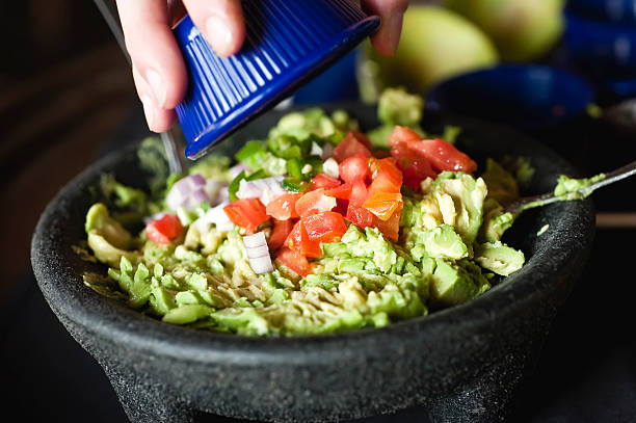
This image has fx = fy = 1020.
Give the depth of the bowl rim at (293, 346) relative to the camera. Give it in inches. 13.0 in
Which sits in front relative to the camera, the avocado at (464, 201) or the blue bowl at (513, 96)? the avocado
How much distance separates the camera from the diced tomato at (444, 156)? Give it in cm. 41.7 cm
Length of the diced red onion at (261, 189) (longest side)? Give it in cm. 1.8 cm
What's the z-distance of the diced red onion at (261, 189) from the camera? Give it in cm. 40.9 cm
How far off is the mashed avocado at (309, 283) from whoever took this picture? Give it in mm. 375 mm
